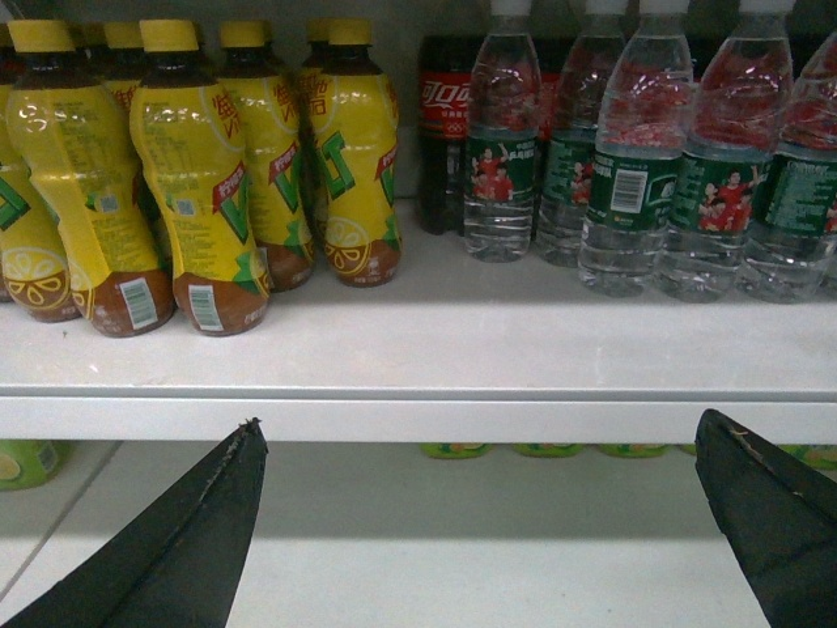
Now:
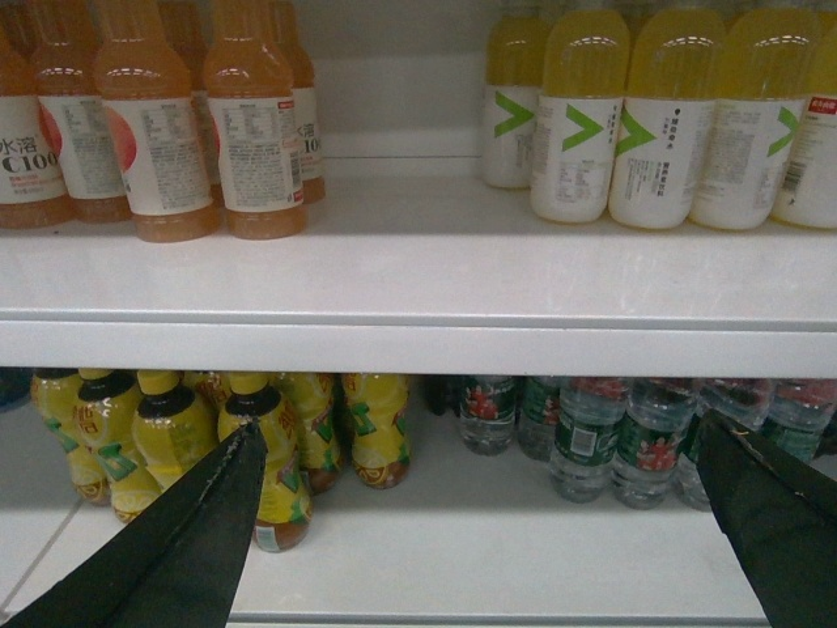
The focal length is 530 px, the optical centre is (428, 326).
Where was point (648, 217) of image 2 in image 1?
out of view
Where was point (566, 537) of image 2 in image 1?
[607, 324]
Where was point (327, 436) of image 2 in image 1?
[292, 202]
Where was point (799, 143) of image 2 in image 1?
out of view
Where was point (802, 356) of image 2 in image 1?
out of view
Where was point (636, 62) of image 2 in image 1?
out of view
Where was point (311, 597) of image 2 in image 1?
[263, 374]
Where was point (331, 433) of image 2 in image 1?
[297, 200]
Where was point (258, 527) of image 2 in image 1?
[191, 287]
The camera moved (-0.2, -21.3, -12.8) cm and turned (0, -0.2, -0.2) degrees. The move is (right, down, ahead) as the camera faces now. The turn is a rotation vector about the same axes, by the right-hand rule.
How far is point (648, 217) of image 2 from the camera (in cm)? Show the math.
Match in image 1: out of view, so can't triangulate
Estimated depth ≈ 41.9 cm
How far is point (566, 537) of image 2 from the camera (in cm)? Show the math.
Match in image 1: (607, 324)
Lens distortion: small
With the camera's turn undone = (607, 324) rotated by (0, 0.2, 0.2) degrees = (609, 325)
Parallax in y = 325 - 537 = -212 px
Pixels from centre = 325 - 326 = -1 px
Depth = (focal length · move down - pixels from centre · move ahead) / parallax = (530 · (-21.3) - (-1) · (-12.8)) / (-212) = (-11289 - 12.8) / (-212) = -11301.8 / (-212) = 53.3 cm
